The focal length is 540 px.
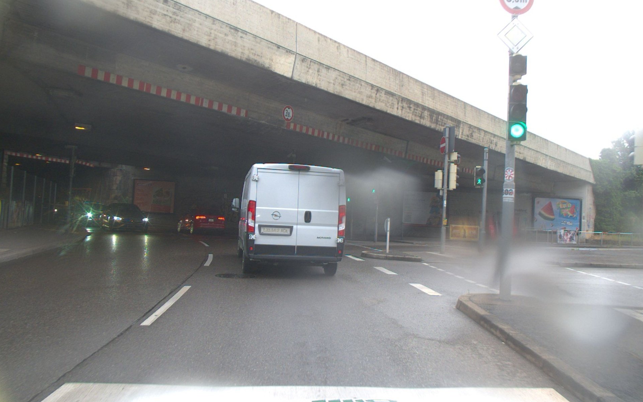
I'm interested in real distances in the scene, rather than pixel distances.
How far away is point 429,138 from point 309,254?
692 inches

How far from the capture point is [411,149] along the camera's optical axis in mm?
27292

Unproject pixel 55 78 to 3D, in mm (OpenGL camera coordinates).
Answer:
(-7391, 3249, -15141)

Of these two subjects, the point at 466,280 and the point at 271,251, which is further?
the point at 466,280

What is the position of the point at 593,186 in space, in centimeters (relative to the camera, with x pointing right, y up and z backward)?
(2228, 110, -4430)

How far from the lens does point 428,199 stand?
44.4m

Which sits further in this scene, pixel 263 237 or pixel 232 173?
pixel 232 173

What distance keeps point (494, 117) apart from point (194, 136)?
15.6 meters

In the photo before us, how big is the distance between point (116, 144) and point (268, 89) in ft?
54.0

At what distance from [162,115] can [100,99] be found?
2.64 metres

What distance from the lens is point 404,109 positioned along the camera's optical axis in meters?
22.0

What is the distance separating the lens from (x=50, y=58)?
1385cm

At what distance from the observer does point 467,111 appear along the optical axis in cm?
2614

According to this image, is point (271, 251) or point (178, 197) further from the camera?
point (178, 197)

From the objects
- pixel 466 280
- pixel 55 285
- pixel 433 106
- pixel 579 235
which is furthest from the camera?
pixel 579 235

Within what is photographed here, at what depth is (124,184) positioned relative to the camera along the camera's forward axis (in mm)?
49236

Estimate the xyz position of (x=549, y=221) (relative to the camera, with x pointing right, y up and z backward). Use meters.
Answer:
(18.24, -1.55, -43.39)

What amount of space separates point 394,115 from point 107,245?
1159cm

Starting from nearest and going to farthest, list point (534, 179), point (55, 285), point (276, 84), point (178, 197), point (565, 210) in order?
point (55, 285), point (276, 84), point (534, 179), point (565, 210), point (178, 197)

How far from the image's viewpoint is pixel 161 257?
14042mm

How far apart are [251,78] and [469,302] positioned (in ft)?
39.2

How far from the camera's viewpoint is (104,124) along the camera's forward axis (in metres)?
23.3

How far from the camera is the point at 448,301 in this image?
8.69 m
